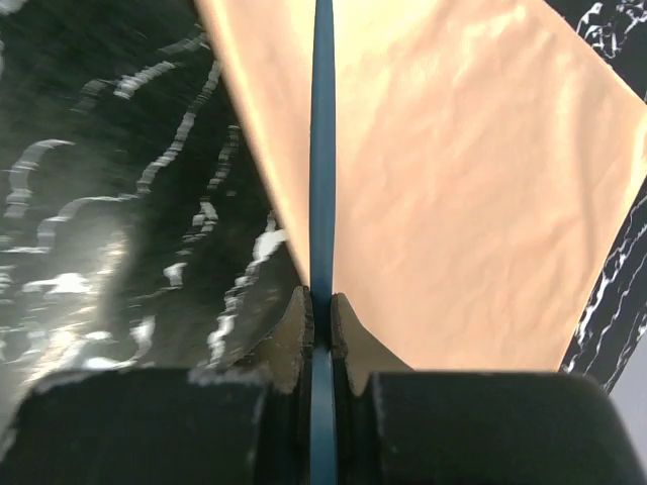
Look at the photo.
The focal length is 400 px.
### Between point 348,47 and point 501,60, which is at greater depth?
Point 501,60.

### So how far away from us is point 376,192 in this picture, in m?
Approximately 0.237m.

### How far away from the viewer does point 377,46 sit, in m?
Approximately 0.219m.

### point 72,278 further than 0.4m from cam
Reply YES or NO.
NO.

